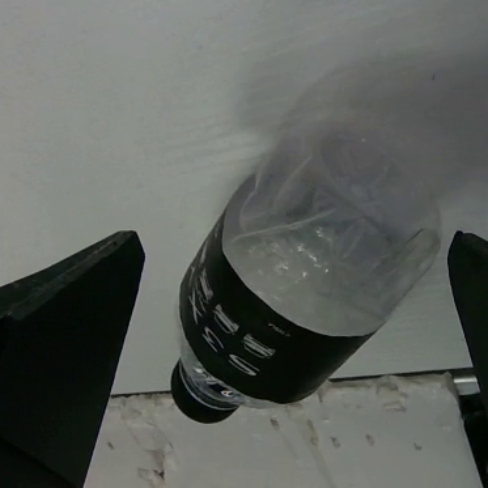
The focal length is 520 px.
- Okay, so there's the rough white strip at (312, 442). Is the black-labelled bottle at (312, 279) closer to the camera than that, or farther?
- closer
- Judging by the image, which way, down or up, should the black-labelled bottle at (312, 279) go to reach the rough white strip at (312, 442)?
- down
